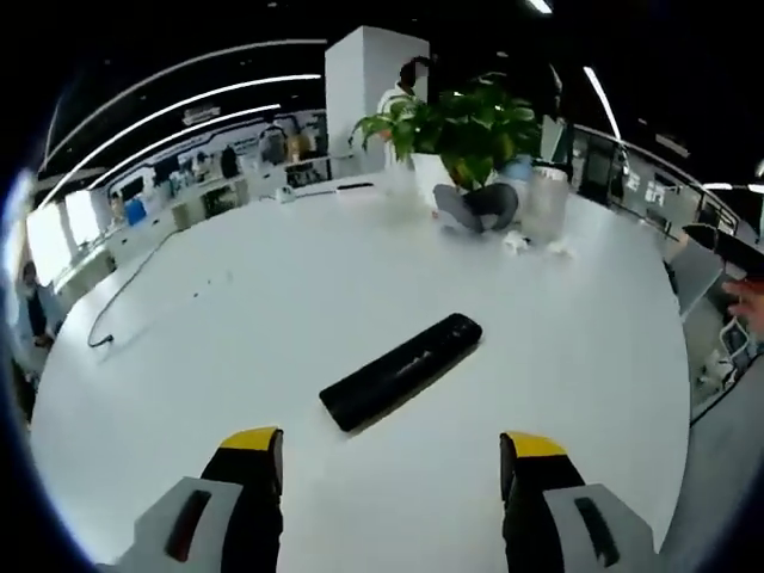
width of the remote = 41 millimetres.
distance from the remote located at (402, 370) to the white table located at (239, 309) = 221 millimetres.
